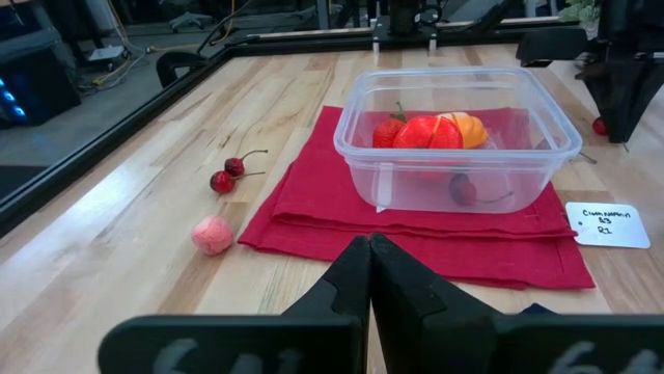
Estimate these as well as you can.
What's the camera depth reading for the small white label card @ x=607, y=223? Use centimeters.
25.8

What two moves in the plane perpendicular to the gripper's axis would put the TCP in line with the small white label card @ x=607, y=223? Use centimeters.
20.1 to the right, then 5.7 down

